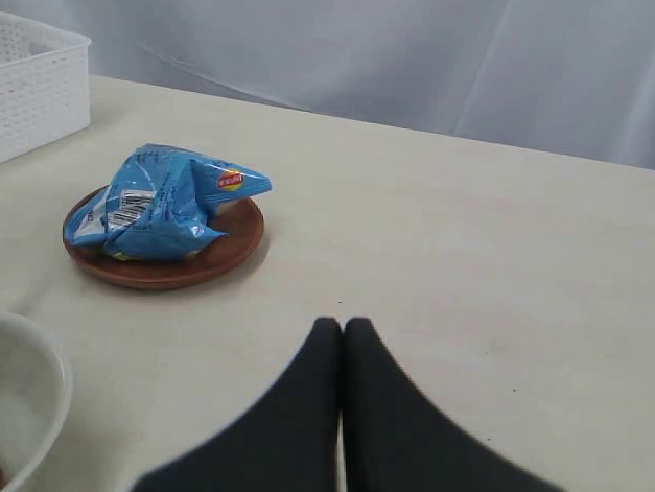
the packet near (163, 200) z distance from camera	385 millimeters
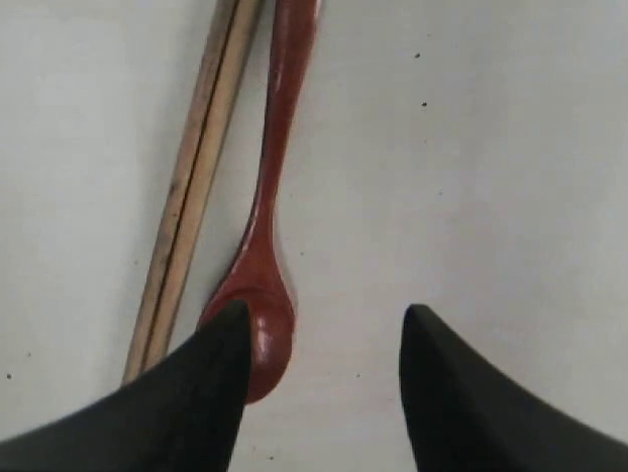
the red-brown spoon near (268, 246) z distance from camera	193 millimeters
